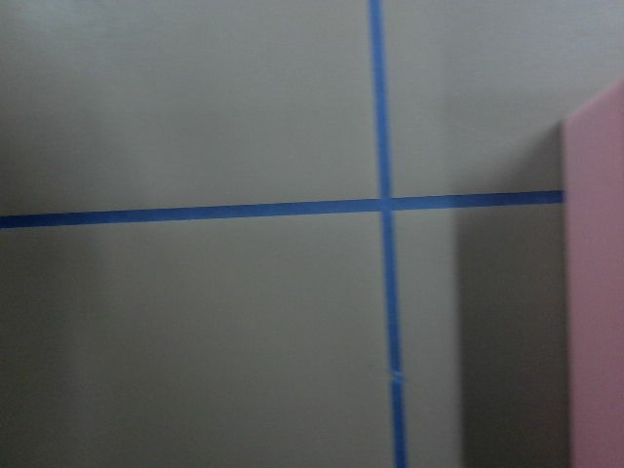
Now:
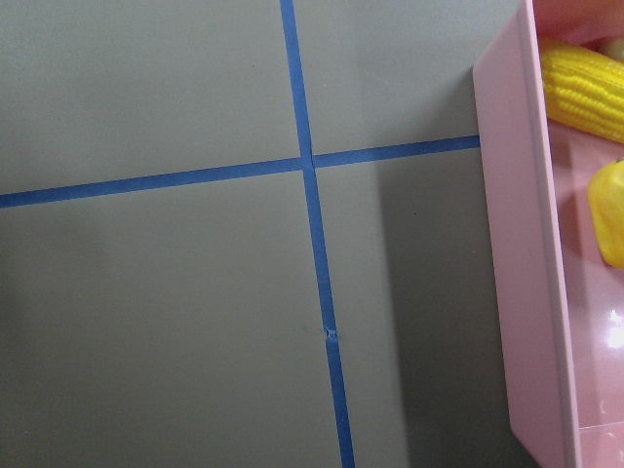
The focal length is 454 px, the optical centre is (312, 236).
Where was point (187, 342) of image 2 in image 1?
[253, 369]
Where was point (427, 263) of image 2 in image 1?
[498, 315]
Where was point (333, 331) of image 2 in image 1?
[398, 372]
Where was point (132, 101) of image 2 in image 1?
[222, 133]
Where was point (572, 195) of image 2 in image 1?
out of view
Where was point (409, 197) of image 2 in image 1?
[485, 247]
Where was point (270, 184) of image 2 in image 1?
[347, 223]
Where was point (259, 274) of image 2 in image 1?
[329, 310]
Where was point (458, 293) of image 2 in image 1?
[528, 349]
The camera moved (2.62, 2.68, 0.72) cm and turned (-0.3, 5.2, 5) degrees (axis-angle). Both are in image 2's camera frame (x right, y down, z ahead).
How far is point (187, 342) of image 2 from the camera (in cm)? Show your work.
Match in image 1: (253, 369)
Lens distortion: small
Corrected for the turn = (253, 369) rotated by (0.3, -5.2, -5) degrees = (223, 375)
Disparity in x = 223 - 187 = 36 px
Pixels from centre = 223 - 312 = -89 px
Depth = (focal length * move right - pixels from centre * move ahead) / disparity = (454 * 2.62 - (-89) * 0.72) / 36 = (1189.48 - (-64.08)) / 36 = 1253.56 / 36 = 34.8 cm
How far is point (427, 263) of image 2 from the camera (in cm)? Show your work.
Match in image 1: (498, 315)
Lens distortion: small
Corrected for the turn = (498, 315) rotated by (0.3, -5.2, -5) degrees = (457, 296)
Disparity in y = 296 - 263 = 33 px
Pixels from centre = 296 - 236 = 60 px
Depth = (focal length * move down - pixels from centre * move ahead) / disparity = (454 * 2.68 - 60 * 0.72) / 33 = (1216.72 - 43.2) / 33 = 1173.52 / 33 = 35.6 cm
